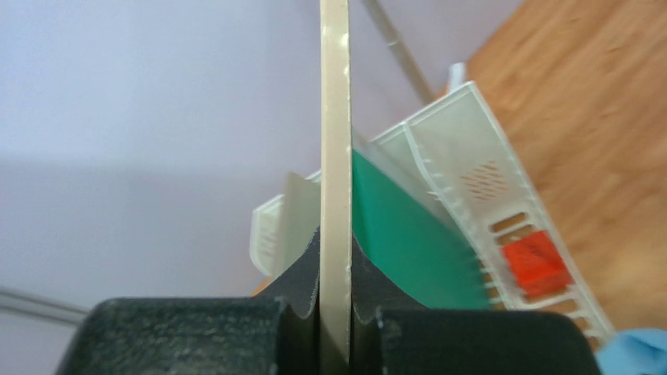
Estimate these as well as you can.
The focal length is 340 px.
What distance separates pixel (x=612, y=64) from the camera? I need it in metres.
0.563 m
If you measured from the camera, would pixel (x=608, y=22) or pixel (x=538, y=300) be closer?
Pixel (x=538, y=300)
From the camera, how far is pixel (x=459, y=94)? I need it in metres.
0.368 m
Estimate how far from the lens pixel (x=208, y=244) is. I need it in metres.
0.733 m
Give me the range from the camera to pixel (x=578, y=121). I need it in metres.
0.549 m
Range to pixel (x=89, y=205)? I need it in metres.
0.594 m
